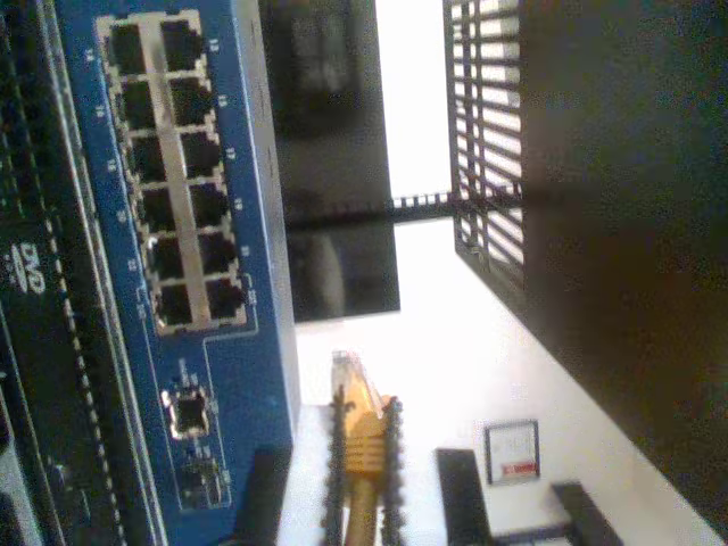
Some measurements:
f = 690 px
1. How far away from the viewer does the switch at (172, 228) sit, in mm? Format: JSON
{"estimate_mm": 192}
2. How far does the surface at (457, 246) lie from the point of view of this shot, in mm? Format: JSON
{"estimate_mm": 622}
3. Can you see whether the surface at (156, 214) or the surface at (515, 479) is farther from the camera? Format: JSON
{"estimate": "surface at (515, 479)"}
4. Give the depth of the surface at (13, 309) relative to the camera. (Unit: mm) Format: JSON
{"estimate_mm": 182}
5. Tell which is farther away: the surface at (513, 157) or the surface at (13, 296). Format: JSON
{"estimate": "surface at (513, 157)"}
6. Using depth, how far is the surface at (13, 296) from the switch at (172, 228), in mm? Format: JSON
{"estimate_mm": 43}
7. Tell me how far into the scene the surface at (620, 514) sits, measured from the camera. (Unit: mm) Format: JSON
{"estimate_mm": 3221}
